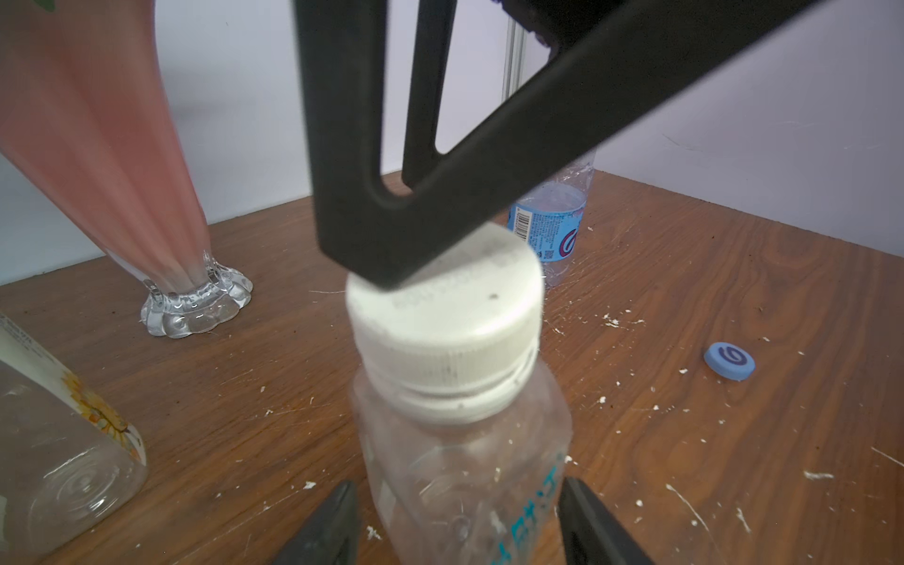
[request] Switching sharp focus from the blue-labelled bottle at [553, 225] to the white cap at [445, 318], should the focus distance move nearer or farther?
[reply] nearer
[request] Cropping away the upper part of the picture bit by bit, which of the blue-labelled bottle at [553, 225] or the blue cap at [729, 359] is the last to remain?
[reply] the blue cap
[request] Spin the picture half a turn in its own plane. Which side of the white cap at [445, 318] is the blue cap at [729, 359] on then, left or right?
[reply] left
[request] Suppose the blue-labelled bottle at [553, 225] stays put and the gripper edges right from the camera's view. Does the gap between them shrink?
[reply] yes
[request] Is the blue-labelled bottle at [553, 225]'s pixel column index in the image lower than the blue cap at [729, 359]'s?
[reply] yes
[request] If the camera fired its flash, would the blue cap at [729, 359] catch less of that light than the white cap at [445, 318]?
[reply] yes
